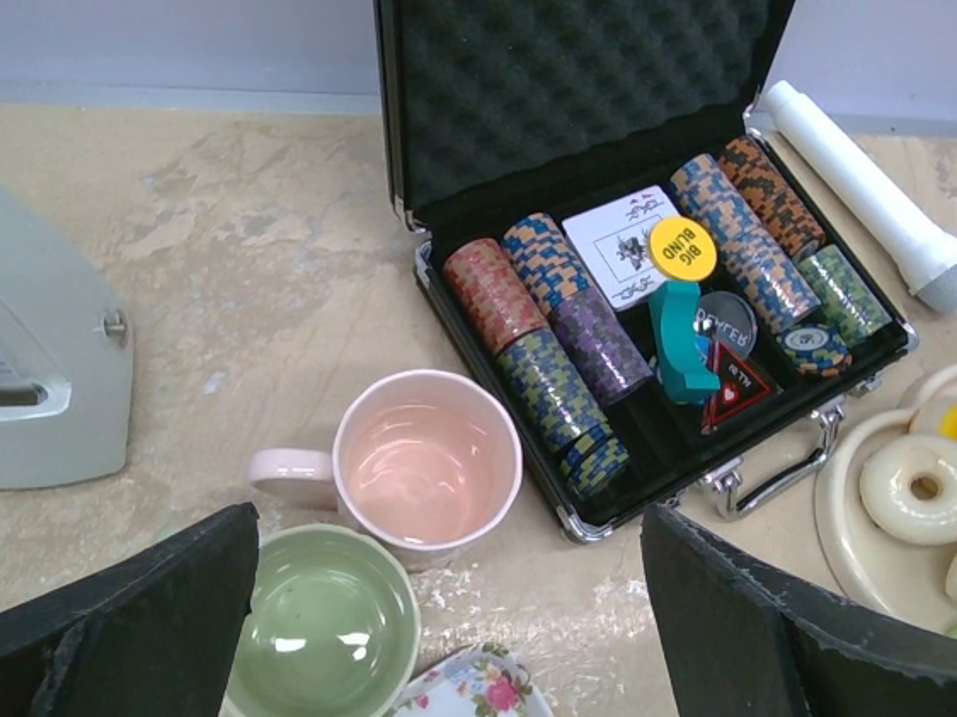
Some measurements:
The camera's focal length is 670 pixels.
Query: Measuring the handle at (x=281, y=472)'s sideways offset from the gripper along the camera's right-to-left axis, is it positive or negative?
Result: positive
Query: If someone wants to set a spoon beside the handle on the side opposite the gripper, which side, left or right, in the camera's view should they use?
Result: left
